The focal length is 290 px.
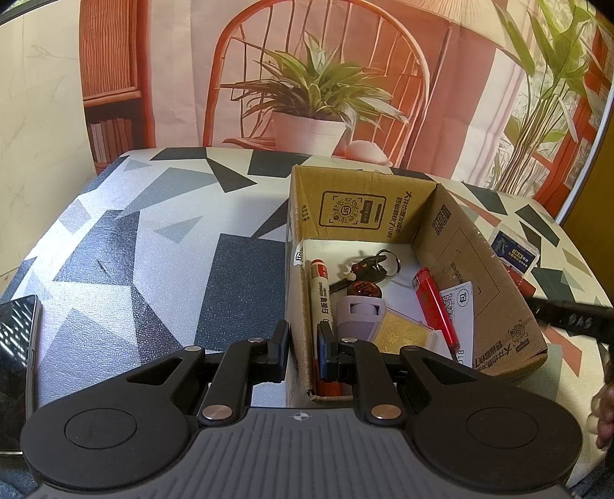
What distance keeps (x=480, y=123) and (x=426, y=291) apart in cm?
43.7

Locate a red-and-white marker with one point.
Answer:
[320, 296]

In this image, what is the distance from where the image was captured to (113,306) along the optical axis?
0.735 feet

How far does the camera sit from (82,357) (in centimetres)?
17.9

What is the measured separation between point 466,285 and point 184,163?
0.45 m

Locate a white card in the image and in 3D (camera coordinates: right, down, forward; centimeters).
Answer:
(458,302), at (14.0, 4.0, 22.8)

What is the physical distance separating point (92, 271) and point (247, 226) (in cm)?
19.0

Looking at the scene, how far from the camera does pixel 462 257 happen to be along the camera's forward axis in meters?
0.23

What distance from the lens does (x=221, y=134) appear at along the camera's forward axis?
0.50 meters

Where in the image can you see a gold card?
(403,331)

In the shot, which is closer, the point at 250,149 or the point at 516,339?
the point at 516,339

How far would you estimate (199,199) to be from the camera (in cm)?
36.6

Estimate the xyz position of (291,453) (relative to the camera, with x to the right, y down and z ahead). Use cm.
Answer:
(-0.2, 3.8, 4.6)

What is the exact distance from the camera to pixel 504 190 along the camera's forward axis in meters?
0.56

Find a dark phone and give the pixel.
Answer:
(17, 369)

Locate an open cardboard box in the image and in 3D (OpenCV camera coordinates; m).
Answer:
[475,268], at (0.147, 0.009, 0.212)

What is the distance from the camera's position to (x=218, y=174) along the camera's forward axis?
425mm

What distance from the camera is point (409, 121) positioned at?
475 mm

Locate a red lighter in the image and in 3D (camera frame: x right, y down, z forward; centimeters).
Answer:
[435,302], at (12.5, 4.2, 24.7)

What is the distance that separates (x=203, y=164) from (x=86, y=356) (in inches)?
14.13

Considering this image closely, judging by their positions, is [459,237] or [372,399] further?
[459,237]

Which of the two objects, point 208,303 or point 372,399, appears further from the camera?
point 208,303

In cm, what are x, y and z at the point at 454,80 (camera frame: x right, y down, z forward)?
(28.2, -33.0, 40.0)
